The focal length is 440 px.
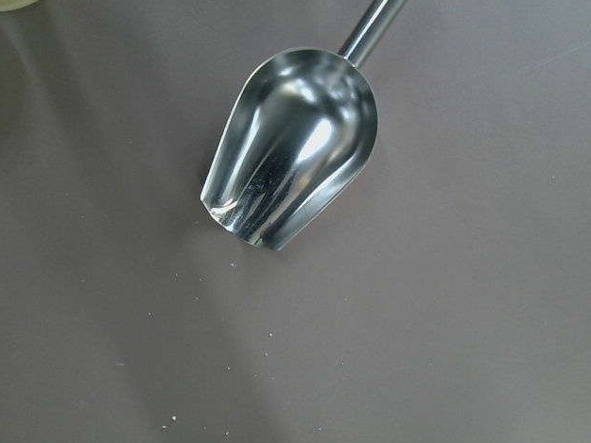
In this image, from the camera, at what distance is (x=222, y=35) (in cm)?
32.4

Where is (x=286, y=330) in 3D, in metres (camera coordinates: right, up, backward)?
(-0.007, -0.085, -0.343)

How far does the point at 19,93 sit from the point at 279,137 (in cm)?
19.9

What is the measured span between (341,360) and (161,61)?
26.7cm

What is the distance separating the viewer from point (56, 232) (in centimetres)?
33.5

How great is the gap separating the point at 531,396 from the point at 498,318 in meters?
0.07

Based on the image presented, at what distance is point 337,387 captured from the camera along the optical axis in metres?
0.35

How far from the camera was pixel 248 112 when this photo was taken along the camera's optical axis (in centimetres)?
29.6

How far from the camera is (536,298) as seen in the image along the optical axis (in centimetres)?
34.4

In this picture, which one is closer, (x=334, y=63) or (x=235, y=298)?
(x=334, y=63)

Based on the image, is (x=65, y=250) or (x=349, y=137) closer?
(x=349, y=137)

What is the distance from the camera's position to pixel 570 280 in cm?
34.3

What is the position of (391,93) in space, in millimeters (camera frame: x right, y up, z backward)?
(72, 96, -329)

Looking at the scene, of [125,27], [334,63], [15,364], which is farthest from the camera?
[15,364]

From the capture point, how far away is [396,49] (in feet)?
1.07

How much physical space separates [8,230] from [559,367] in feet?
1.46

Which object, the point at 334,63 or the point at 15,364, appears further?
the point at 15,364

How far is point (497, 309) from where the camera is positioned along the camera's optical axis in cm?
34.4

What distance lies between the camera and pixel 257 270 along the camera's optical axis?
0.34m

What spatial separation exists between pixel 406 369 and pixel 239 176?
0.20 metres

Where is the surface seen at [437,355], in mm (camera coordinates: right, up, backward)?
(113, -107, -347)

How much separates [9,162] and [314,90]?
235 mm

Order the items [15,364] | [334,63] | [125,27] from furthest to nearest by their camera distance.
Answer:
[15,364] > [125,27] > [334,63]
